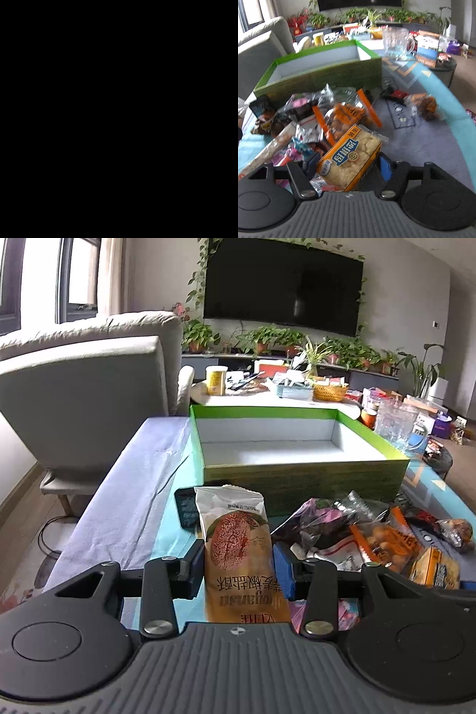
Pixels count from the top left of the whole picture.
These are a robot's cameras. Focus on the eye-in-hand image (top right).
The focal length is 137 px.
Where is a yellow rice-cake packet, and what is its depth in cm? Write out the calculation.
Pixel: (352, 155)
Opposite edges: (334, 144), (367, 168)
Size in the image = √((367 − 334)² + (168 − 144)²) = 41 px
True size ≈ 3.7 cm
Depth = focal length × true size ÷ size in the image = 137 × 3.7 ÷ 41 = 12.4 cm
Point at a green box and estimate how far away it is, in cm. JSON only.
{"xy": [328, 77], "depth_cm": 24.9}
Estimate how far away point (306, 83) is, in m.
0.25
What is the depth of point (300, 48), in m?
0.83
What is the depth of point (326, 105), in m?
0.20
